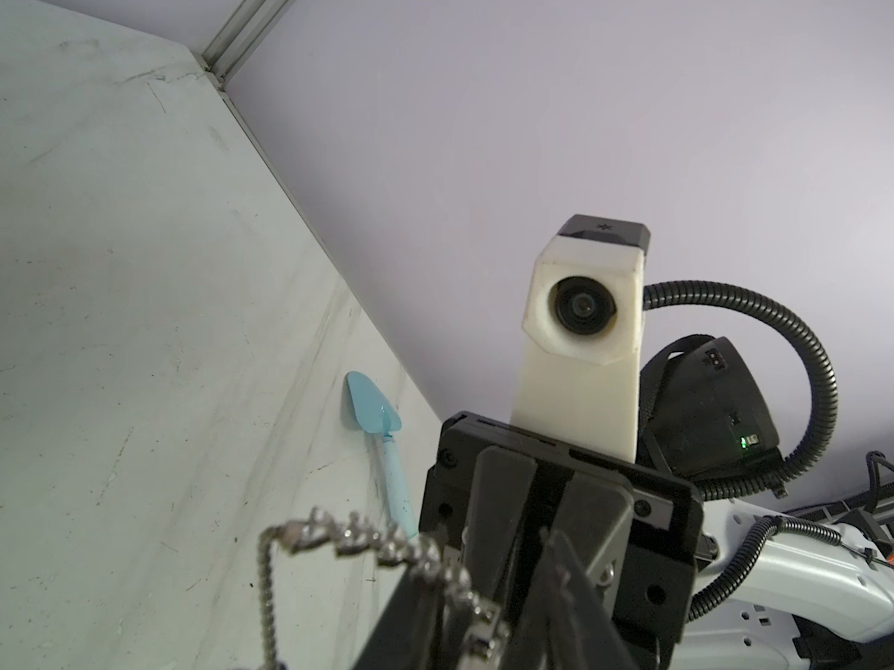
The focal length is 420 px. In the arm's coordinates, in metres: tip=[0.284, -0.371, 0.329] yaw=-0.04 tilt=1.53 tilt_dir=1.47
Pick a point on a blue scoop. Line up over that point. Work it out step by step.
Blue scoop: pixel (383, 427)
Where the gripper would land: below the picture
Gap right in the picture ≈ 0.138 m
Gap up in the picture ≈ 0.315 m
Picture right, in the arm's axes = (cos(yaw), sin(yaw)) = (cos(-0.04), sin(-0.04)) = (0.999, -0.040)
Picture up, in the arm's axes = (-sin(yaw), cos(yaw)) = (0.040, 0.999)
Move = gap right · picture right + gap up · picture up = 0.138 · (0.999, -0.040) + 0.315 · (0.040, 0.999) = (0.150, 0.309) m
New position = tip + move = (0.284, -0.371) + (0.150, 0.309) = (0.434, -0.062) m
Length of the move = √(0.150² + 0.309²) = 0.343 m
Lined up before moving (within 0.02 m)? 0.343 ≥ 0.02, so no
